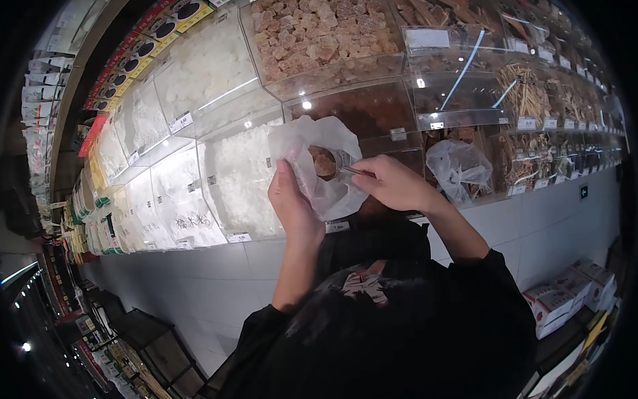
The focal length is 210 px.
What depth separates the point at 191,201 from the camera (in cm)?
70.3

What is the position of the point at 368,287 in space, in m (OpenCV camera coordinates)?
(0.079, 0.139, 0.307)

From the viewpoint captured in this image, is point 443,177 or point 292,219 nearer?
point 292,219

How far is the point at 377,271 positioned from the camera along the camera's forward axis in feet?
1.143

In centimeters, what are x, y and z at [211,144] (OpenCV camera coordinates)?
(-39.2, -20.3, 67.9)

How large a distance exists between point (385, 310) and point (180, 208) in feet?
2.685

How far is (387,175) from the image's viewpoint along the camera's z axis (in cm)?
28.1

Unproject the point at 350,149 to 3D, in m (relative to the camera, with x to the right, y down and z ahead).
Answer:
(0.055, -0.088, 0.359)

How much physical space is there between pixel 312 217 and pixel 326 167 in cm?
13.0

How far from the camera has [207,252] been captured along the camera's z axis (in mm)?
1847

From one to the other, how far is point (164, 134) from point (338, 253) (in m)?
0.703

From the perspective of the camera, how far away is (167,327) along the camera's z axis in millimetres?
2187

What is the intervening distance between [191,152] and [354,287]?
690 mm

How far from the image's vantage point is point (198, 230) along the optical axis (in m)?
0.718

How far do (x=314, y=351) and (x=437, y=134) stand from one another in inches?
27.55

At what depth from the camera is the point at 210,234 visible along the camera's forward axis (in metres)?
0.714

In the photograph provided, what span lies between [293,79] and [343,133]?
0.209 meters

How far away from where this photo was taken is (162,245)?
0.790 metres

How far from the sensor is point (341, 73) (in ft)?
1.473
